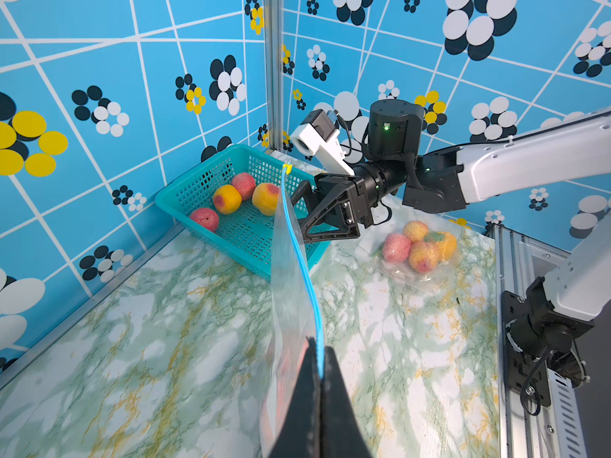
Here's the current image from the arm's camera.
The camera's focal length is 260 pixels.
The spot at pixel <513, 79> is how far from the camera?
Around 515mm.
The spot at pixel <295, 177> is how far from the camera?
Around 630mm.
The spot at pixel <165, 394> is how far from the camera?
Around 420mm.
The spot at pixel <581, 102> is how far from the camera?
Around 487mm.
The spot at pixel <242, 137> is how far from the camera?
Around 730mm.
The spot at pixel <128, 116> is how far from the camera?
Around 444mm.
